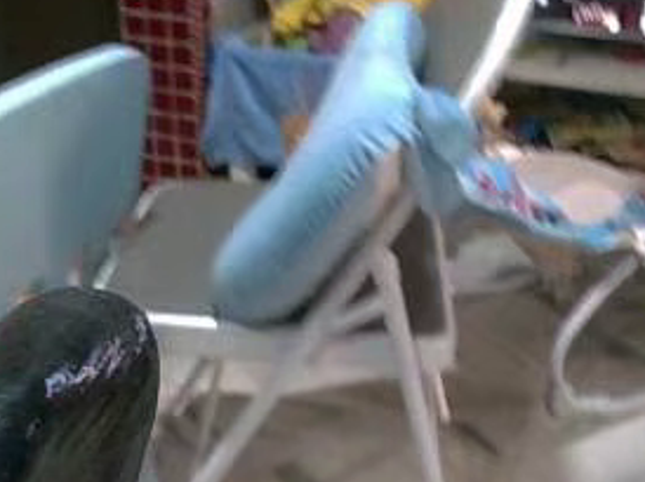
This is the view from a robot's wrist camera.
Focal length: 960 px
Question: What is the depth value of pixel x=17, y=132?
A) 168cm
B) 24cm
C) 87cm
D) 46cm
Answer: C

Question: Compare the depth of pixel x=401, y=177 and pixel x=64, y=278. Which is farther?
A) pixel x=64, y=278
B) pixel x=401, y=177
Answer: A

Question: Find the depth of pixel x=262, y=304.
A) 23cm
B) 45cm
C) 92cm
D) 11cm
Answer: C

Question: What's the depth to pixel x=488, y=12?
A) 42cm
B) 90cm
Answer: B

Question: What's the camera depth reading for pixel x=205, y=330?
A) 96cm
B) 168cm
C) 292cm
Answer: A

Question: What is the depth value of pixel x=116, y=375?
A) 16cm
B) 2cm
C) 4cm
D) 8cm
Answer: D

